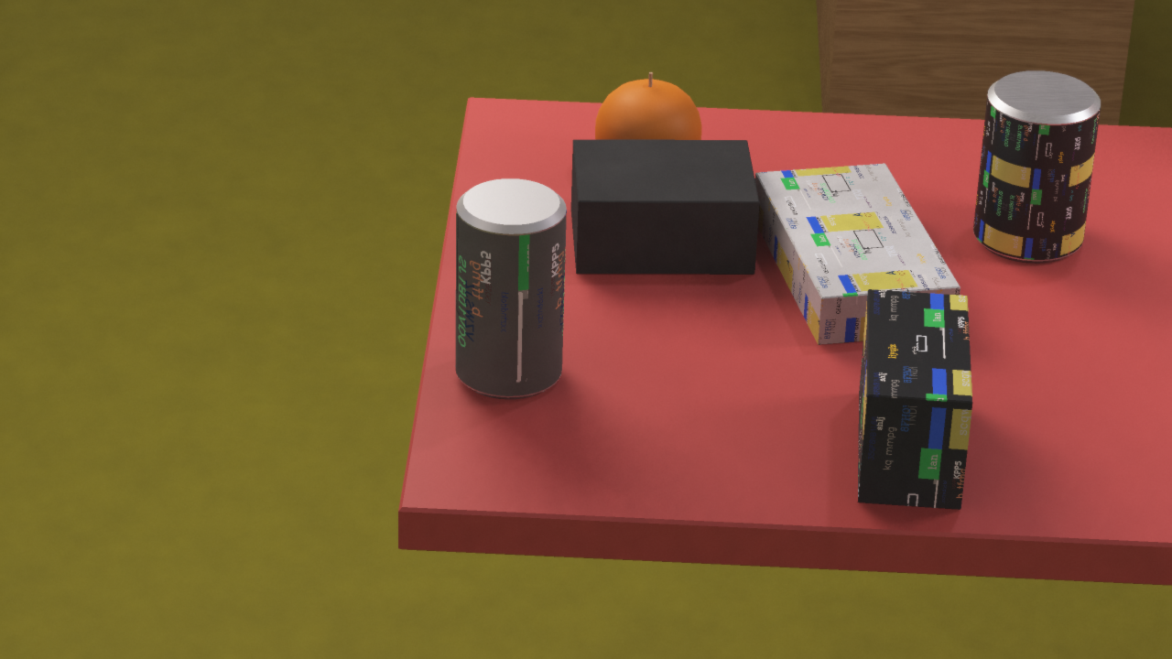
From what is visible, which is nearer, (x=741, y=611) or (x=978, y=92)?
(x=741, y=611)

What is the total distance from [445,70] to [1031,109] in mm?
1975

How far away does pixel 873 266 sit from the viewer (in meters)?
1.940

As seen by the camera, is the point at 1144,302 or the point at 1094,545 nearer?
the point at 1094,545

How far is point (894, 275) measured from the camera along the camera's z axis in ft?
6.334

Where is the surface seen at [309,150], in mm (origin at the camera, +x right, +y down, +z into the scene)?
(-336, -217, 3682)

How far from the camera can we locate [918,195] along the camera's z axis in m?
2.099

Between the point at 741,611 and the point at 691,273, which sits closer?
the point at 691,273

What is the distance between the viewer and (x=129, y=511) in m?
3.013

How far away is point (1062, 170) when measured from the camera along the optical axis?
78.06 inches

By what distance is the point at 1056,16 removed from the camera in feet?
11.735

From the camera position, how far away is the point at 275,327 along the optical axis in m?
3.324

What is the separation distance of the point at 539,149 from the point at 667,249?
194mm

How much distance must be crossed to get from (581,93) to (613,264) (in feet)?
6.110

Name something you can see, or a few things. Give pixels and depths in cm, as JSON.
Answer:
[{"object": "box", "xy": [914, 400], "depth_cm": 173.2}]

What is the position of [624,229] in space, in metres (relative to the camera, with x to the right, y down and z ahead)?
(0.025, -0.065, 1.976)

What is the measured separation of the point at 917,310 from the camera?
71.49 inches

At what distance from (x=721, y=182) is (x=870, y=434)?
0.984 feet
